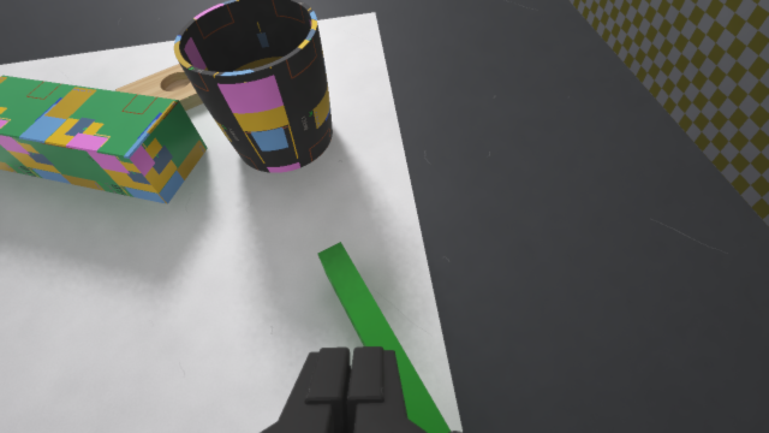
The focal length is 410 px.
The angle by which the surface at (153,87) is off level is 0°.
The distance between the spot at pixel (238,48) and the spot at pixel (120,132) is 0.087 m.
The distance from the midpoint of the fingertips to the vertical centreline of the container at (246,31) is 0.191 m.
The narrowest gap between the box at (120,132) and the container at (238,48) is 0.016 m.
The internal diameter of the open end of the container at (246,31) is 0.072 m.
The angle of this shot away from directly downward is 35°.
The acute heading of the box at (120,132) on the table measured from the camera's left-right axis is 16°.
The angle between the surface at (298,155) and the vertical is 7°.
